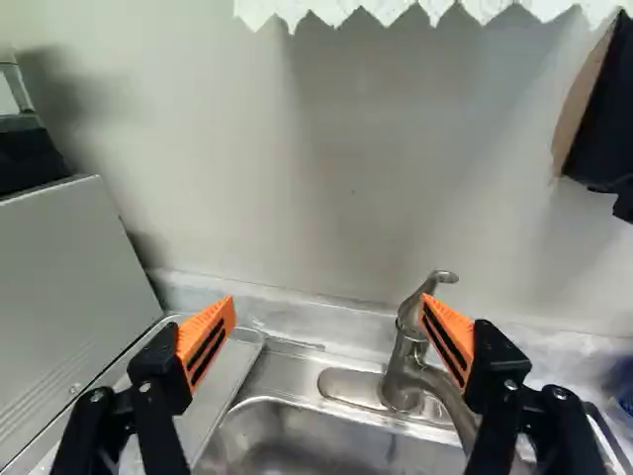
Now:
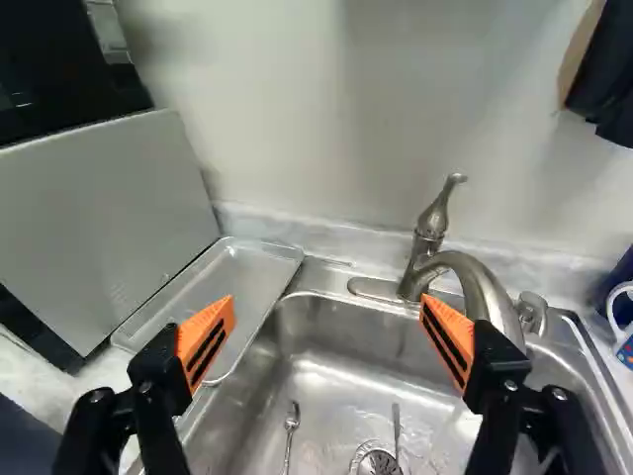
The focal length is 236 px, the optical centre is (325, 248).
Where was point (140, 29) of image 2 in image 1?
[67, 87]
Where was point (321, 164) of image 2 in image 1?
[282, 234]
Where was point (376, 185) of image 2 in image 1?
[347, 257]
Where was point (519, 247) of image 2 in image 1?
[522, 328]
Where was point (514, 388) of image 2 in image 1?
on the gripper
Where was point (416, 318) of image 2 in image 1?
[405, 432]
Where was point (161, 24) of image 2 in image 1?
[88, 82]
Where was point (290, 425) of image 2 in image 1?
out of view
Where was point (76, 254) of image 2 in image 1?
out of view
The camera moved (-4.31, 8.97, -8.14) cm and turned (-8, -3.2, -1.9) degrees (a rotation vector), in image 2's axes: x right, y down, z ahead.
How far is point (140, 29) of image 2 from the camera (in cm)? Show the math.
Match in image 1: (67, 87)
Lens distortion: too large to triangulate
Depth by eye ≈ 42.4 cm
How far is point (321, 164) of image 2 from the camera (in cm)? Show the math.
Match in image 1: (282, 234)
Lens distortion: small
Corrected for the turn = (282, 234) rotated by (8, 3.2, 1.9) degrees = (296, 199)
Disparity in y = 199 - 164 = 35 px
Pixels from centre = 199 - 248 = -49 px
Depth = (focal length × move down - pixels from centre × move ahead) / disparity = (236 × 8.97 - (-49) × (-8.14)) / 35 = (2116.92 - 398.86) / 35 = 1718.06 / 35 = 49.1 cm
